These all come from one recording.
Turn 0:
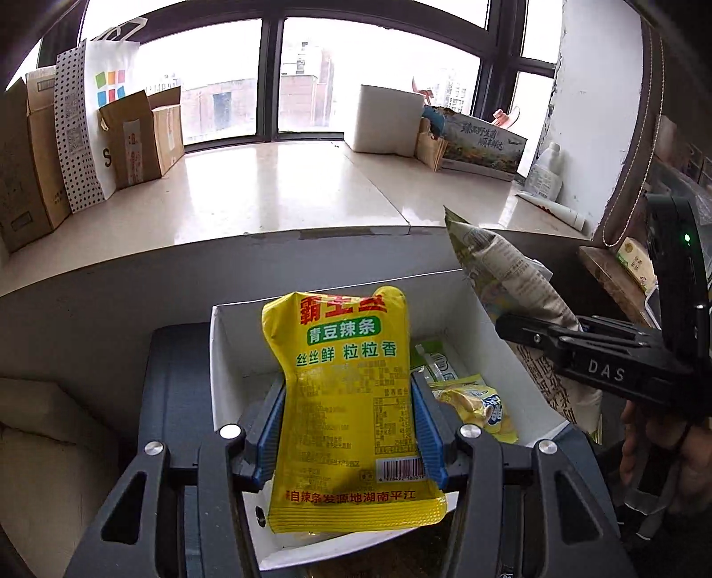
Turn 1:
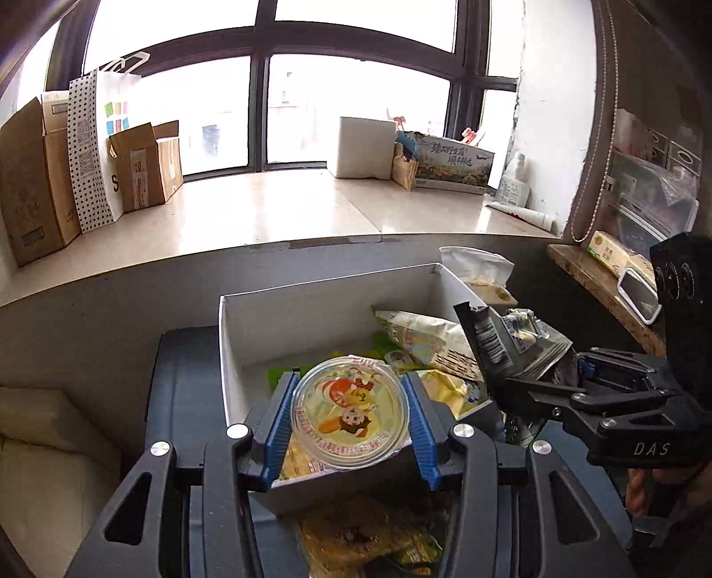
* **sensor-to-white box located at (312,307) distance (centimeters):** 32.7
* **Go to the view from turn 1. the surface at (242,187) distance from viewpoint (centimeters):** 59.5
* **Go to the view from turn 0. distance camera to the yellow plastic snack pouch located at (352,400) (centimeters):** 10.7
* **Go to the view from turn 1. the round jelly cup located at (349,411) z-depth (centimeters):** 10.0
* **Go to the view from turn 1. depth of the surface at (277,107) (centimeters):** 66.6
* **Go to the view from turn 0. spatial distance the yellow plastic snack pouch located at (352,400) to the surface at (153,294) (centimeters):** 32.6
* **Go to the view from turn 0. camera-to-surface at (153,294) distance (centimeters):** 29.3
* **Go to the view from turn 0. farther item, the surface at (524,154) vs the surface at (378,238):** surface at (524,154)
